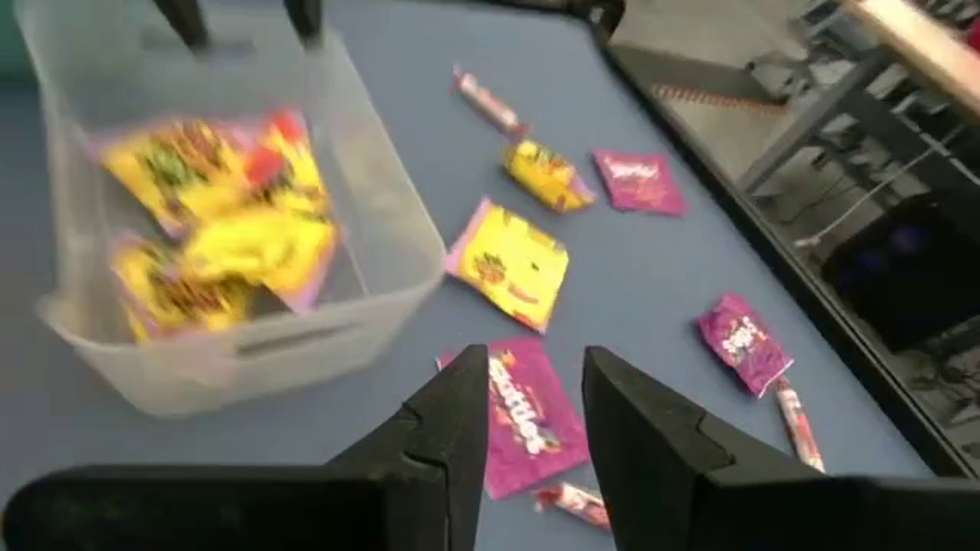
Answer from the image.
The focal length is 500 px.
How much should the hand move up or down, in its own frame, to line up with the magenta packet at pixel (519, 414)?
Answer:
Down 0.113 m
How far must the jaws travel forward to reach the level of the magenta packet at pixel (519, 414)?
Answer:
Approx. 0.138 m
